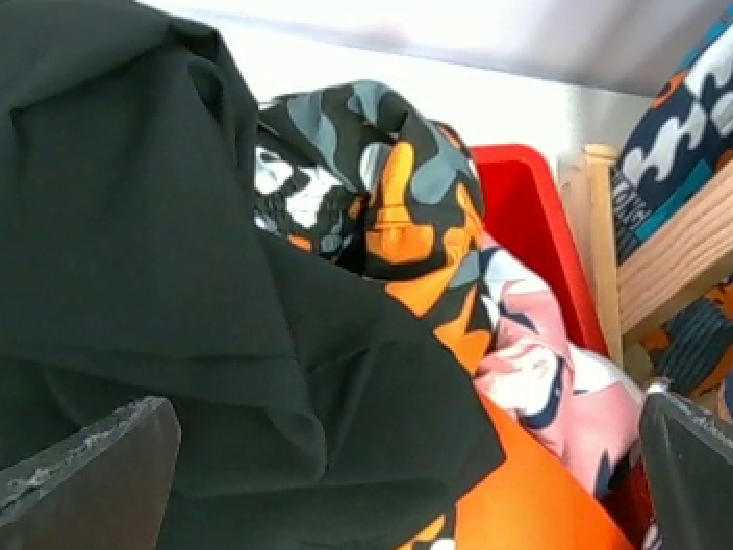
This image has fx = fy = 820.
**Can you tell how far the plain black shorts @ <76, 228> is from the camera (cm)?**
26.3

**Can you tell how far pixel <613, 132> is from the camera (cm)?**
62.7

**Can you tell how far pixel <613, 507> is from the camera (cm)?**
42.3

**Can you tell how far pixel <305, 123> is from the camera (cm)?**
34.4

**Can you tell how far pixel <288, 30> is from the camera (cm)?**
60.9

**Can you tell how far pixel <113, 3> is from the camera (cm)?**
30.3

